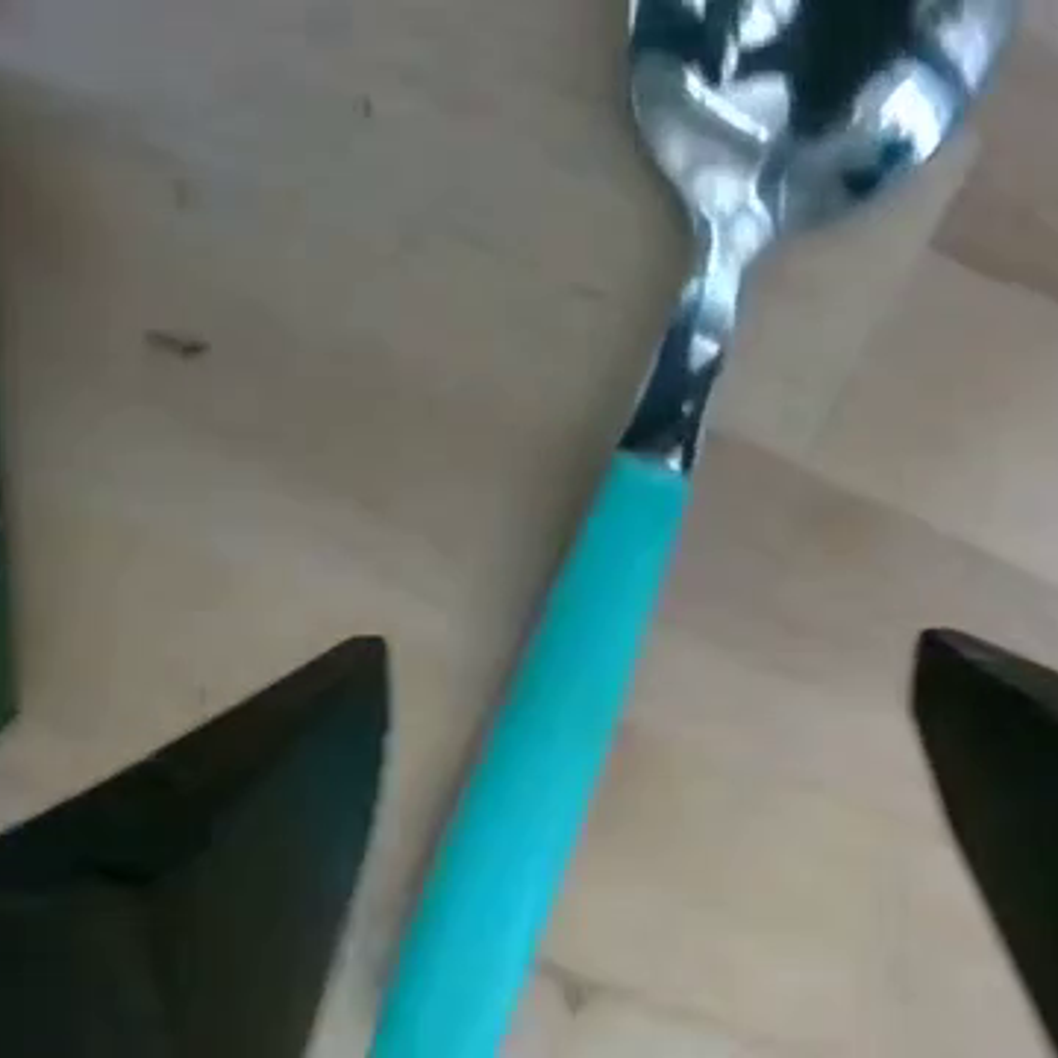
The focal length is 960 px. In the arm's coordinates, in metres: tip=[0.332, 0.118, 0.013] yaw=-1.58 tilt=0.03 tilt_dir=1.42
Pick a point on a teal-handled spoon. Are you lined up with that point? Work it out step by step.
Teal-handled spoon: at (618, 559)
Going straight down, the gripper lands at: (666, 603)
Gap right in the image ≈ -0.006 m
Gap up in the image ≈ 0.011 m
Image right, in the arm's axes = (cos(yaw), sin(yaw)) = (cos(-1.58), sin(-1.58)) = (-0.009, -1.000)
Image up, in the arm's axes = (-sin(yaw), cos(yaw)) = (1.000, -0.009)
Move = gap right · image right + gap up · image up = -0.006 · (-0.009, -1.000) + 0.011 · (1.000, -0.009) = (0.011, 0.006) m
Goal = tip + move = (0.332, 0.118) + (0.011, 0.006) = (0.343, 0.124) m
Length of the move = √(0.011² + 0.006²) = 0.013 m
Lined up (within 0.02 m)? 0.013 < 0.02, so yes
